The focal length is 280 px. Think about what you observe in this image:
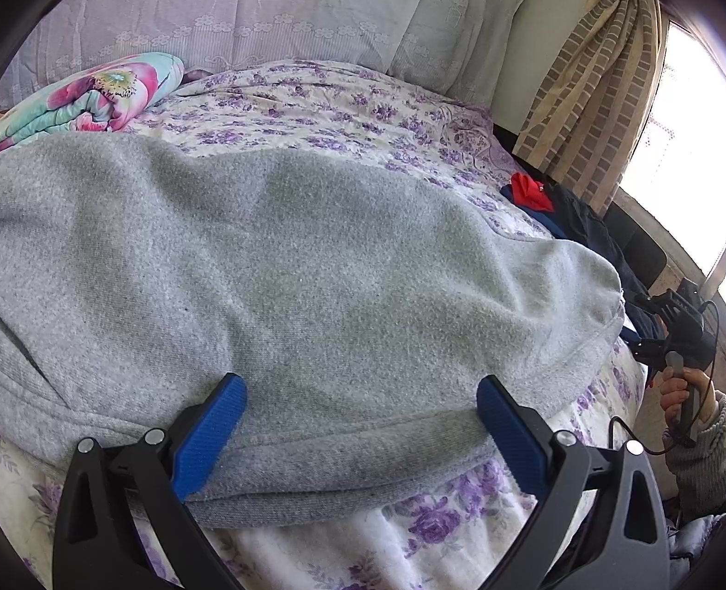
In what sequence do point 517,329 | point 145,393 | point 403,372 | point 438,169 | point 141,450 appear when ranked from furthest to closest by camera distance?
point 438,169 → point 517,329 → point 403,372 → point 145,393 → point 141,450

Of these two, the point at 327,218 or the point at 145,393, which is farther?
the point at 327,218

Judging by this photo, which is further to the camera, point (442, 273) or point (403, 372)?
point (442, 273)

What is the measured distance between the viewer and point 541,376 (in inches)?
5.64

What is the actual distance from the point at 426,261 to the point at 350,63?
758mm

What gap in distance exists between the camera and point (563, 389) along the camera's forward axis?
0.141 metres

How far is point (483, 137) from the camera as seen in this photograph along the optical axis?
71.7cm

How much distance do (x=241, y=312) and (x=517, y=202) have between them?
60.4cm

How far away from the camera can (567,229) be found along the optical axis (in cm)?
44.0

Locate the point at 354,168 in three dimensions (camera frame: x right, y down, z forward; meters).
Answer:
(-0.005, -0.078, 0.163)

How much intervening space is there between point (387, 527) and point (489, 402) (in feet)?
0.207

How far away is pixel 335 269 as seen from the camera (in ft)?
0.461

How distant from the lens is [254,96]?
483 millimetres

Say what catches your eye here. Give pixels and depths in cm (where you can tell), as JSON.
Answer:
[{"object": "bed sheet", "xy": [345, 112], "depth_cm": 59.7}, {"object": "curtain", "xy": [594, 98]}, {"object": "folded floral quilt", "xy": [87, 98]}]

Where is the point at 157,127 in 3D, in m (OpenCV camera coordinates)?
(-0.308, -0.254, 0.288)

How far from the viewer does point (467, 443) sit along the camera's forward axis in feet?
0.327

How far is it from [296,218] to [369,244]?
0.042 m

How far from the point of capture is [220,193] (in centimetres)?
13.0
